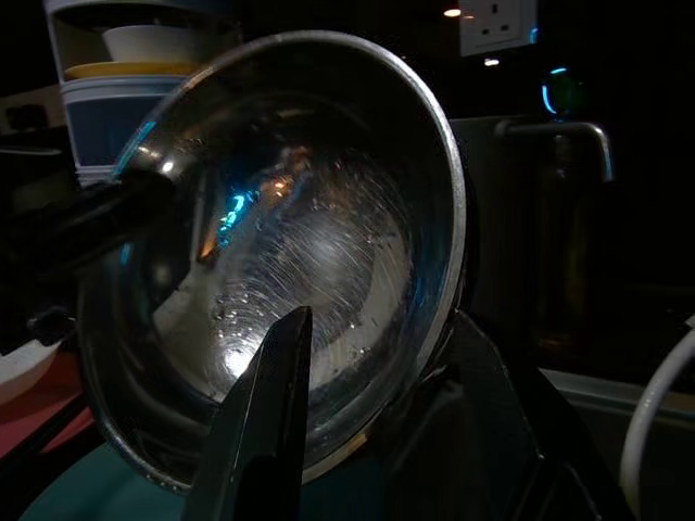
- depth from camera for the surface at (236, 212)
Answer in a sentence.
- It's roughly 21.6 cm from the lens.
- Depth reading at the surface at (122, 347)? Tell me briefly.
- About 19.4 cm from the camera.
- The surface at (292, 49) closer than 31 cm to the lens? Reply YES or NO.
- YES.
